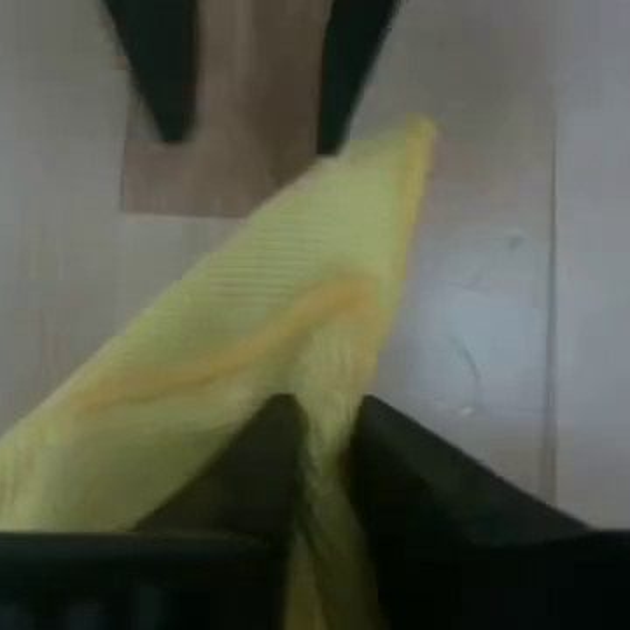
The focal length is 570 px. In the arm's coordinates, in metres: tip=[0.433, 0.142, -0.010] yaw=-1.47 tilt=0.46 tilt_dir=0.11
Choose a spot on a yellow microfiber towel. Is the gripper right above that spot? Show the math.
Yellow microfiber towel: pixel (268, 326)
Where the gripper would land: (324, 414)
Offset right in the picture: about -0.010 m
Offset up in the picture: about 0.016 m
Picture right, in the arm's axes = (cos(yaw), sin(yaw)) = (cos(-1.47), sin(-1.47)) = (0.101, -0.995)
Picture up, in the arm's axes = (-sin(yaw), cos(yaw)) = (0.995, 0.101)
Move = offset right * picture right + offset up * picture up = -0.010 * (0.101, -0.995) + 0.016 * (0.995, 0.101) = (0.015, 0.012) m
Goal = tip + move = (0.433, 0.142) + (0.015, 0.012) = (0.448, 0.154) m
Distance to move = sqrt(0.015^2 + 0.012^2) = 0.019 m
Lined up (within 0.02 m)? 0.019 < 0.02, so yes
